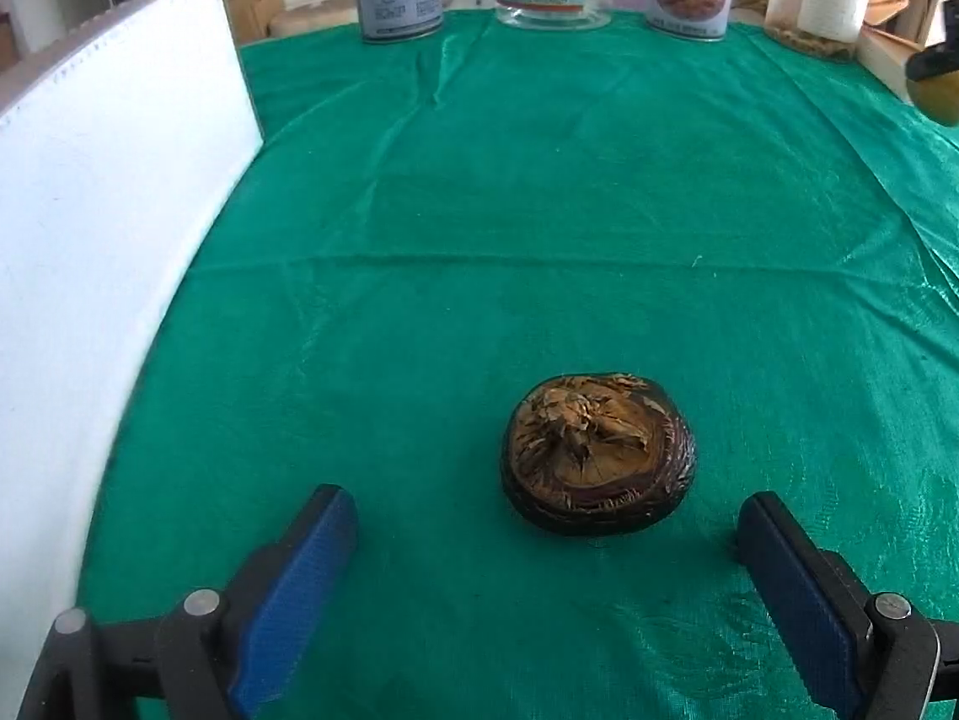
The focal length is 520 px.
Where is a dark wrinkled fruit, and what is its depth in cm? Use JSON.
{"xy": [599, 452], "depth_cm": 10.6}
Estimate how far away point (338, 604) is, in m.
0.101
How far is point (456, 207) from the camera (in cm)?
18.3
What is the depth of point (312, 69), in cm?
28.2
